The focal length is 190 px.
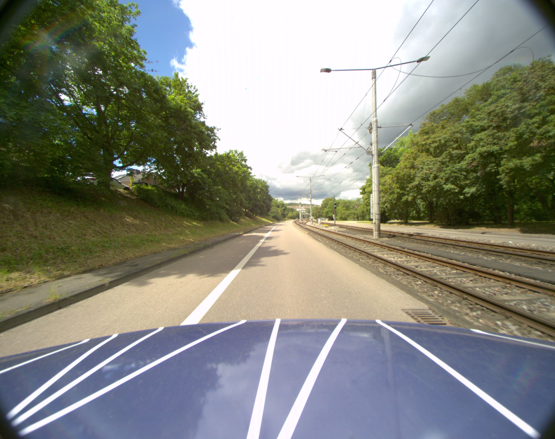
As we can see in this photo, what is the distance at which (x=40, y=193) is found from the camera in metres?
9.80

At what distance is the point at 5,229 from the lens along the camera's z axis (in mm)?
6414

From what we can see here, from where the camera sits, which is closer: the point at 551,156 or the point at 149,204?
the point at 551,156

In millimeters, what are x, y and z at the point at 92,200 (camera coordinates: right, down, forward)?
(-11573, -1336, 12101)

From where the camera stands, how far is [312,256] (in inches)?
335

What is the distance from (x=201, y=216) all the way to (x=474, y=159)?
2462cm

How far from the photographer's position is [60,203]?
9.97 meters

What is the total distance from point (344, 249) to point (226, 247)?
691 cm

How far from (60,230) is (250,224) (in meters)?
30.4

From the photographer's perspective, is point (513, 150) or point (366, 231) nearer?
point (513, 150)

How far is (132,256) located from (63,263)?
208 centimetres

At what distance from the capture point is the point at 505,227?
15511 millimetres

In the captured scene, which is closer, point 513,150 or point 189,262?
point 189,262

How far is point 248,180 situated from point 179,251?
1749 inches

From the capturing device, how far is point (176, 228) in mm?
15165

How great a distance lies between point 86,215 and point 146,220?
3620 mm

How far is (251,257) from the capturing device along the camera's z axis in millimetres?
8702

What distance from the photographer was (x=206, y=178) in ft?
67.8

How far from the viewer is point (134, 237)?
10.3 meters

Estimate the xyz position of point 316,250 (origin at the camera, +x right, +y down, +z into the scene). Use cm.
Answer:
(196, 148, 1006)

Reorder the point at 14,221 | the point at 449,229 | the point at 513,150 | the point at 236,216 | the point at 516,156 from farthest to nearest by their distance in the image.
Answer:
the point at 236,216 → the point at 449,229 → the point at 516,156 → the point at 513,150 → the point at 14,221

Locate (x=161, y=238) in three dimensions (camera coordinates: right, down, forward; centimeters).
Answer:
(-694, 99, 1157)

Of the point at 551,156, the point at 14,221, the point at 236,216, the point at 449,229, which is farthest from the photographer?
the point at 236,216
